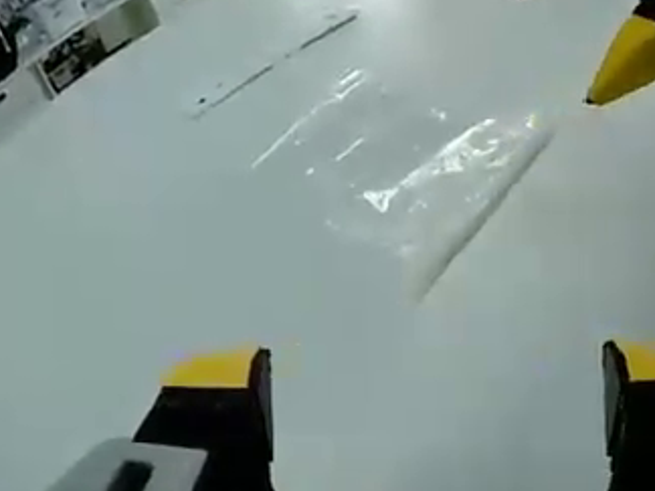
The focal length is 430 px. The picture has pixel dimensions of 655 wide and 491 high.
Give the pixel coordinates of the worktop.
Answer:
(57,275)

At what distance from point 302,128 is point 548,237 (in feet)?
0.845

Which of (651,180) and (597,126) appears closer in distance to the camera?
(651,180)

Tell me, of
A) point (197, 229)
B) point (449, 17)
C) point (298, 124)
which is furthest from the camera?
point (449, 17)

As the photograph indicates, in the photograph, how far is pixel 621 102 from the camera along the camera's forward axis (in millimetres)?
289

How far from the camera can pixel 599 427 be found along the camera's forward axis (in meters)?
0.164

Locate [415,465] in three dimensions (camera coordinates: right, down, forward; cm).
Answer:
(3.5, 11.1, 19.0)

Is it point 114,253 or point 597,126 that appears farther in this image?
point 114,253

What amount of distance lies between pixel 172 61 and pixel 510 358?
2.400 ft

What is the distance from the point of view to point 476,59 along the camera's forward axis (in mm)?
398

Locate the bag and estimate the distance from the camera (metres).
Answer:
(403, 158), 0.333 metres

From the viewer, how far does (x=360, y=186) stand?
327 millimetres

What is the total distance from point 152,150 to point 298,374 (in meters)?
0.355

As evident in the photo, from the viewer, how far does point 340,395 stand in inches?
8.95

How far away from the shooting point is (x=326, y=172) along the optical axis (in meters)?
0.351

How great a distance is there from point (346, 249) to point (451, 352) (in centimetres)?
10.4

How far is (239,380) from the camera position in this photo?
0.100 meters

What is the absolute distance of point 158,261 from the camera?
1.138 feet

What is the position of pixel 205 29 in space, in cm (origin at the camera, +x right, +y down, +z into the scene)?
(-27.4, -42.0, 78.0)
